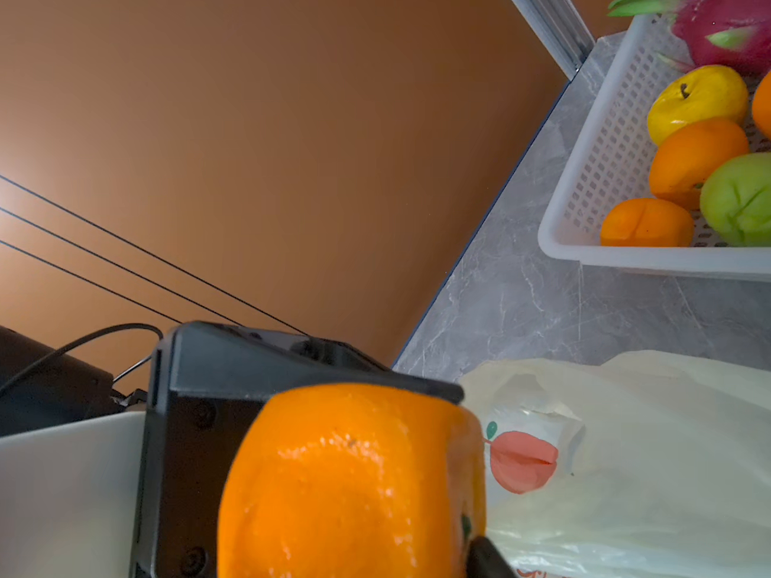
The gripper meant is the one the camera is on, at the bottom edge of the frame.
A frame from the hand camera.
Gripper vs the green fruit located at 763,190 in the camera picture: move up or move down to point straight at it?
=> Up.
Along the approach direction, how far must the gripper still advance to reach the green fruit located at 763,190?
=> 262 mm.
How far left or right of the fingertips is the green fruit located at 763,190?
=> 309 mm right.
